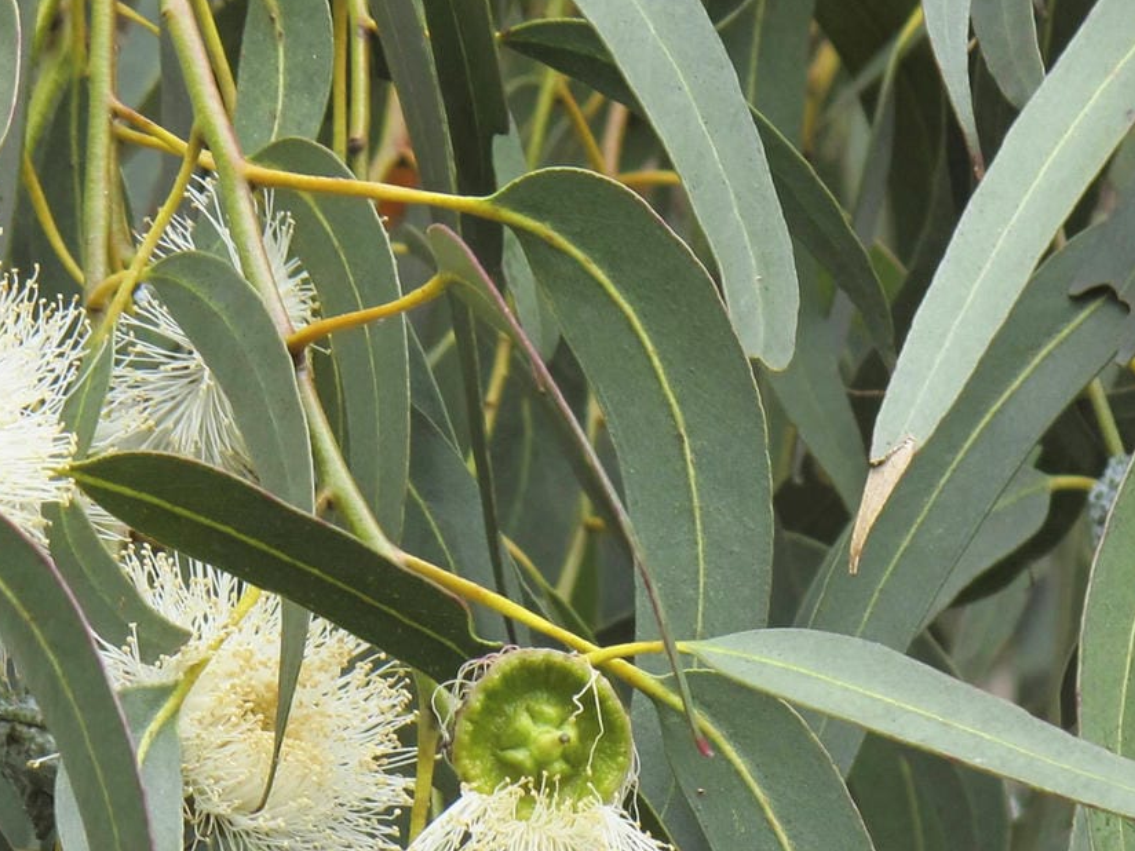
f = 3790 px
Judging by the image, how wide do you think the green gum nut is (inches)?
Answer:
0.8 in wide.
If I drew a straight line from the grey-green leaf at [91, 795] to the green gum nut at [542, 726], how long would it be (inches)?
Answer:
About 2.2 in, straight-line.
